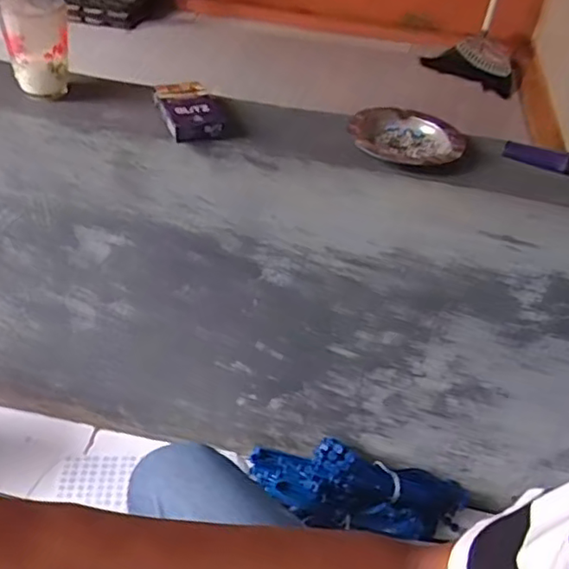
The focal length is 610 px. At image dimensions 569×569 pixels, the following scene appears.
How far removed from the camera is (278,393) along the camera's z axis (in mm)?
824

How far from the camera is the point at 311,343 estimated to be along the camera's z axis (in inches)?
29.73

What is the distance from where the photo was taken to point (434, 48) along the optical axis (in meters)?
1.966

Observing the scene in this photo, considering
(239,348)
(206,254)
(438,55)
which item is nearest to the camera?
(206,254)

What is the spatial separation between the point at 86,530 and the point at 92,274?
1.651 feet

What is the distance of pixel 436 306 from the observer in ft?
2.228

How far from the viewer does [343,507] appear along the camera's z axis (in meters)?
0.778

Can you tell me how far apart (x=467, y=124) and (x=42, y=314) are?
179.1cm

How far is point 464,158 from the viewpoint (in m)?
0.593

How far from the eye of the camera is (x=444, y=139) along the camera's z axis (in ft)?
2.021

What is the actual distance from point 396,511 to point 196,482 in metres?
0.304

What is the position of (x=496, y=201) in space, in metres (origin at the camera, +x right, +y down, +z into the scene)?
(0.202, -0.079, 0.581)

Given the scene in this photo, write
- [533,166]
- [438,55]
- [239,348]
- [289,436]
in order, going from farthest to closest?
1. [438,55]
2. [289,436]
3. [239,348]
4. [533,166]

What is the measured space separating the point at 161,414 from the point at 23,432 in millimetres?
217

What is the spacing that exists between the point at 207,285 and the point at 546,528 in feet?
1.603

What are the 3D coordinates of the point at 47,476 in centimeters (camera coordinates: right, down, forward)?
(-34.3, 27.9, 88.7)

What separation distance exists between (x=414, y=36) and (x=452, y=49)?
0.187 meters

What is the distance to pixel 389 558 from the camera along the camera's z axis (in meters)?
0.379

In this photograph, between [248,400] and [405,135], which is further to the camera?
[248,400]

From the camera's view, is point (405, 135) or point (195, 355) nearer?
point (405, 135)

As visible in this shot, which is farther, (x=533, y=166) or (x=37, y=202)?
(x=37, y=202)

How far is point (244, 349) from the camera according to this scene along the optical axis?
2.588 feet

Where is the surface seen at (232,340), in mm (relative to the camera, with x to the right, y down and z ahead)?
(-67, 71, 781)
